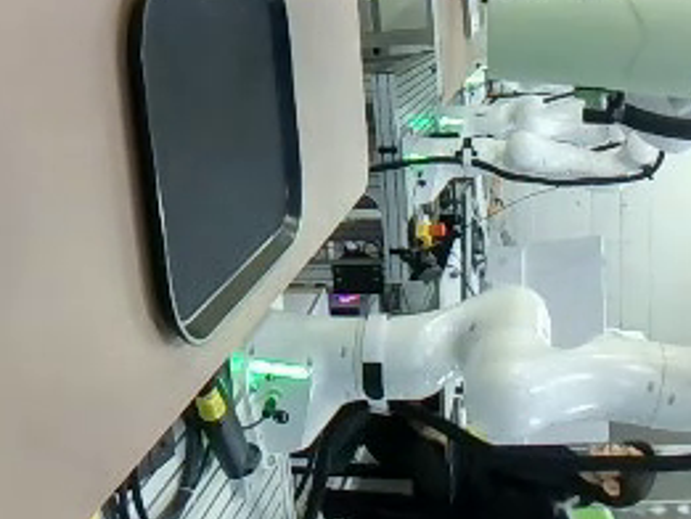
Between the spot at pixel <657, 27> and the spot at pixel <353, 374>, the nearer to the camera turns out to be the spot at pixel <657, 27>.
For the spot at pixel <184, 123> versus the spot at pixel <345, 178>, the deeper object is the spot at pixel <345, 178>.
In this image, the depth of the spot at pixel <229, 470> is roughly 44.6 in.
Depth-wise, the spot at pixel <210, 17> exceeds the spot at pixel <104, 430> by 4.8 in.
